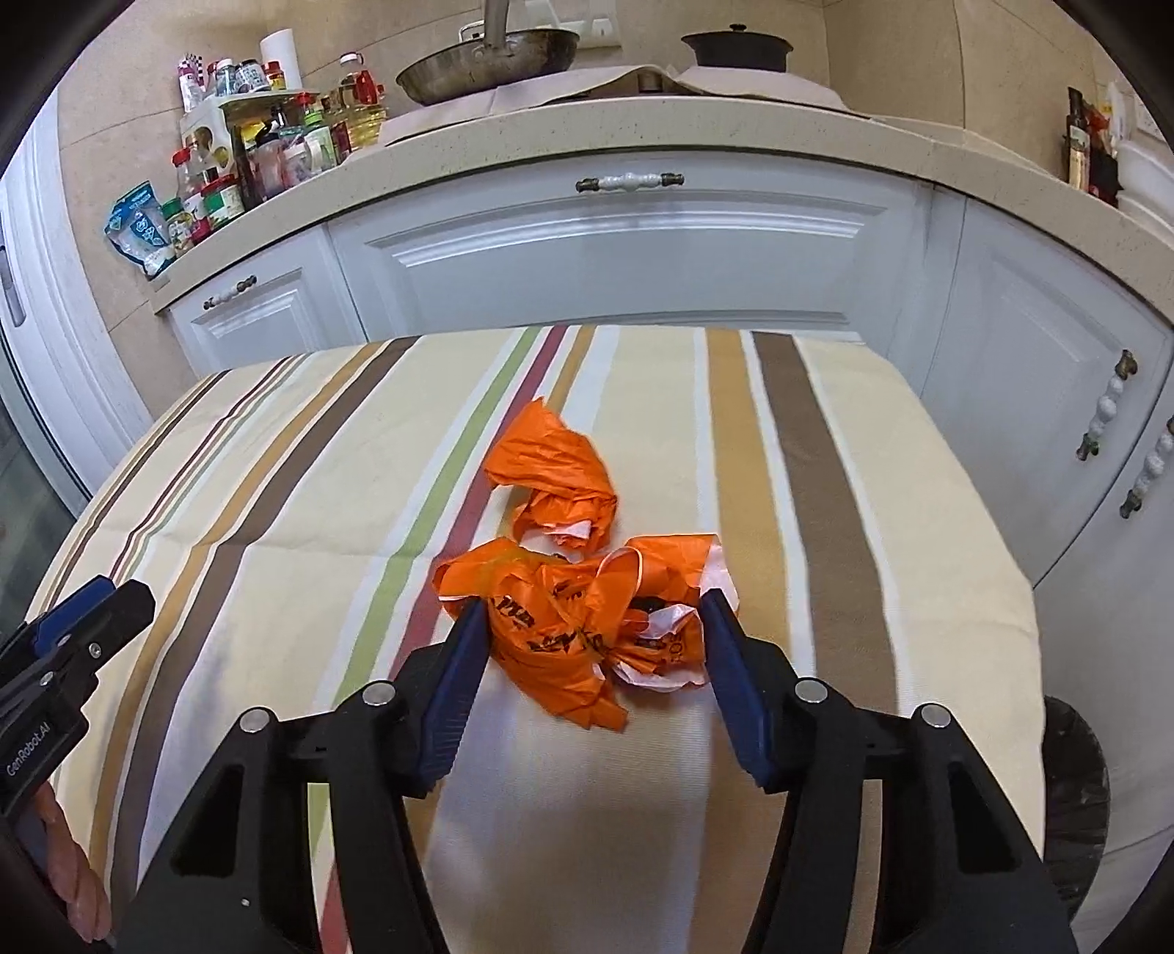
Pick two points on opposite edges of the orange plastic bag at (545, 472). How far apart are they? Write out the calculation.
Physical size ≈ 5.2 cm
Edge pixels: (519, 413), (580, 549)
Size in pixels = √((580 - 519)² + (549 - 413)²) = 149 px
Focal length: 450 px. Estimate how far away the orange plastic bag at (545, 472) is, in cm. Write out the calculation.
Depth = focal length · physical size / size in pixels = 450 · 5.2 / 149 = 15.7 cm
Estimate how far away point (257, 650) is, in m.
0.14
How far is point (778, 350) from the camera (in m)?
0.26
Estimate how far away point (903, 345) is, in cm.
52.5
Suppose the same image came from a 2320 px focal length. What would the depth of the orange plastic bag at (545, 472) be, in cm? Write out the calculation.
Depth = focal length · physical size / size in pixels = 2320 · 5.2 / 149 = 81.0 cm
